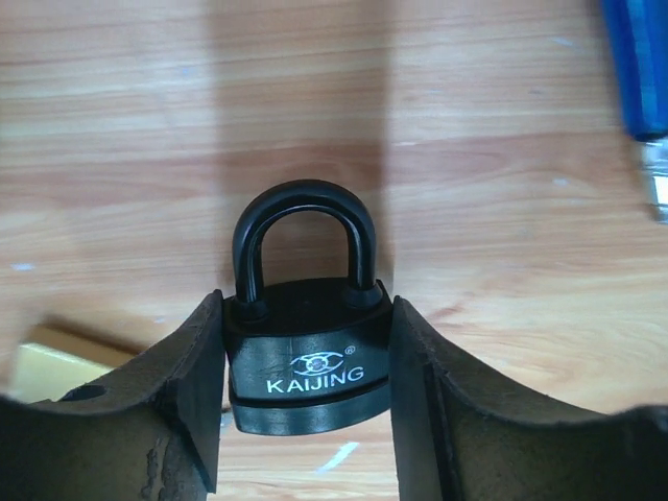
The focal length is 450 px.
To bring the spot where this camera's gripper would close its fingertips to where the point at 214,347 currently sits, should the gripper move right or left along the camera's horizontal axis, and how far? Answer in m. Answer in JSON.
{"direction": "left", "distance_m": 0.023}

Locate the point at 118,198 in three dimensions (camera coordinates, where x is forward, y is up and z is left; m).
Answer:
(0.132, 0.015, 0.064)

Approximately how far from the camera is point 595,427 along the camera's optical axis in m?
0.044

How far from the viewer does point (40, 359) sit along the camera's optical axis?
0.149 m

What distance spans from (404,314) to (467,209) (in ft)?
0.129

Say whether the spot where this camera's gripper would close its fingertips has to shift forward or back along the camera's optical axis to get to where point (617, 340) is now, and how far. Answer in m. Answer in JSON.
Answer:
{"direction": "forward", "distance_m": 0.031}

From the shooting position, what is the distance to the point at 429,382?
97 millimetres

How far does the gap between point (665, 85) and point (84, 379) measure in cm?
19.4

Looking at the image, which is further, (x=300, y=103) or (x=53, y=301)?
(x=53, y=301)

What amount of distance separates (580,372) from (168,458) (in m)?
0.174

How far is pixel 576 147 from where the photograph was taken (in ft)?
0.428

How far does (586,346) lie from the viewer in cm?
18.1

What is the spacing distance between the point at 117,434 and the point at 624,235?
0.156 m

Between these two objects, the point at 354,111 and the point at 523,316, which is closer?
the point at 354,111

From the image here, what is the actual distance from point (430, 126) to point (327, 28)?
1.48 inches

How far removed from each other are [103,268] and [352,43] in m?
0.105

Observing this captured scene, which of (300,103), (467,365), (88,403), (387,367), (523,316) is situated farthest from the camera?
(523,316)

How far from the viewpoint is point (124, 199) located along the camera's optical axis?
5.20 inches

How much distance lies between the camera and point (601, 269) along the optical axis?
0.158m

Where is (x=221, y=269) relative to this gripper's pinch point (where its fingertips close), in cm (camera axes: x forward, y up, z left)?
(0.0, 1.2, 3.0)

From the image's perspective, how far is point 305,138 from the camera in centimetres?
12.4

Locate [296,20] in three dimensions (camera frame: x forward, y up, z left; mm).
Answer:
(107, 55, 9)

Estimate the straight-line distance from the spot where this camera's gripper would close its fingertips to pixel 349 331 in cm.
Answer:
2.4

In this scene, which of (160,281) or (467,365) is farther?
(160,281)

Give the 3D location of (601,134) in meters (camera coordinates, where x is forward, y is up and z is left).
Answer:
(0.129, 0.033, -0.075)

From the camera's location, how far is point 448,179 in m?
0.134

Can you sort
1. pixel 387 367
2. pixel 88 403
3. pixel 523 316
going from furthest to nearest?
pixel 523 316 > pixel 387 367 > pixel 88 403
